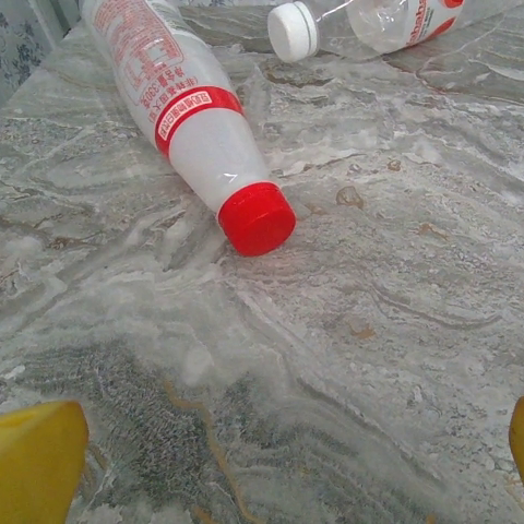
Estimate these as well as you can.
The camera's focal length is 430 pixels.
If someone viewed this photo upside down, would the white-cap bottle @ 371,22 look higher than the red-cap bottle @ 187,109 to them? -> no
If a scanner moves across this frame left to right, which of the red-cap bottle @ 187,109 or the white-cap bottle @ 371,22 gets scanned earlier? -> the red-cap bottle
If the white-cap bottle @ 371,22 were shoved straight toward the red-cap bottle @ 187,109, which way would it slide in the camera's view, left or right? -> left
